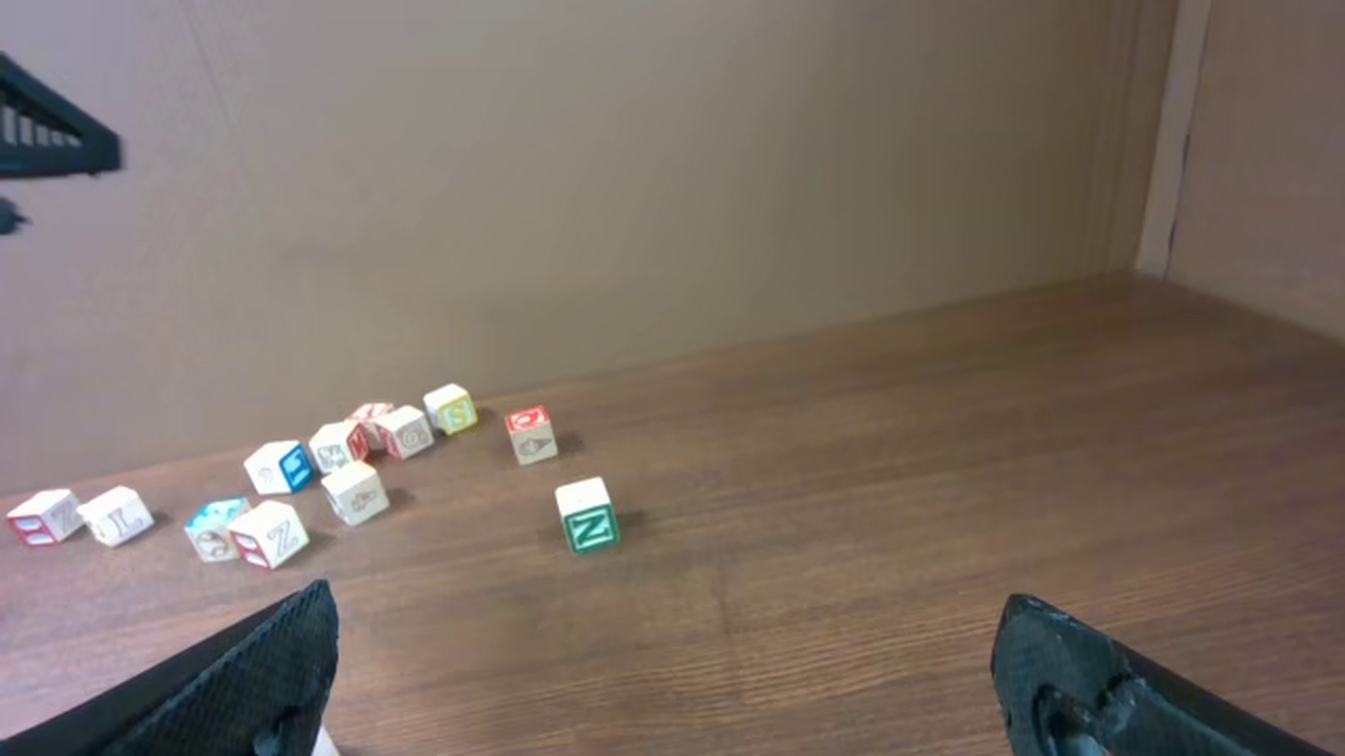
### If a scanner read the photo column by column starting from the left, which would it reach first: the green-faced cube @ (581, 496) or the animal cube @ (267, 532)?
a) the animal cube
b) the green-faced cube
a

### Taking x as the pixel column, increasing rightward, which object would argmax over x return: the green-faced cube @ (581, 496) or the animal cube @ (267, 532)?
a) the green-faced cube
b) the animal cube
a

